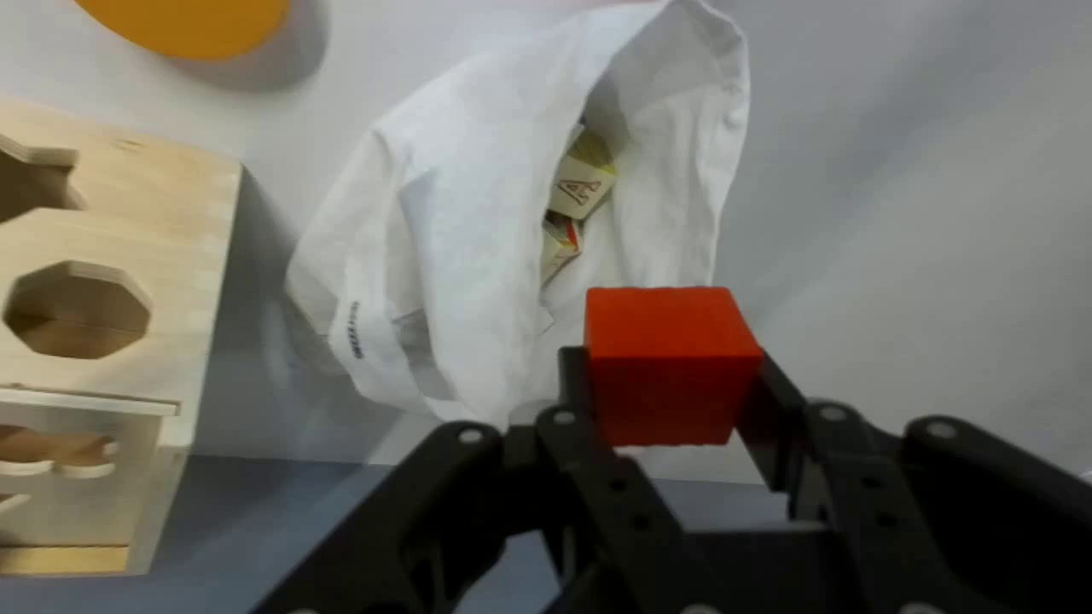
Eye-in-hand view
As far as I can tell, the yellow disc is 21.4cm from the camera.
The distance separating the wooden box seen at (115, 197) and the white bag seen at (422, 237) is roughly 12.8cm.
Of the orange block seen at (669, 339) and the wooden box seen at (115, 197), the one farther from the camera is the wooden box.
The camera sees the white bag at a depth of 21.0cm.
Measured across, the orange block seen at (669, 339) comes to 4.1cm.
The orange block seen at (669, 339) and the yellow disc seen at (188, 28) are 19.4cm apart.
